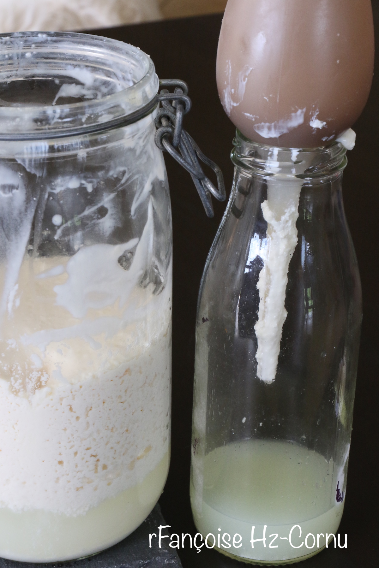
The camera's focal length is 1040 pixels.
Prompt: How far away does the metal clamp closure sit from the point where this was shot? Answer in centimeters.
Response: 45.6 cm

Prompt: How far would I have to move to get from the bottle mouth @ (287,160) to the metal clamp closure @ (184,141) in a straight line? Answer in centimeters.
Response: 5.0 cm

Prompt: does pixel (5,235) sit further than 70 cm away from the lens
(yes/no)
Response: no

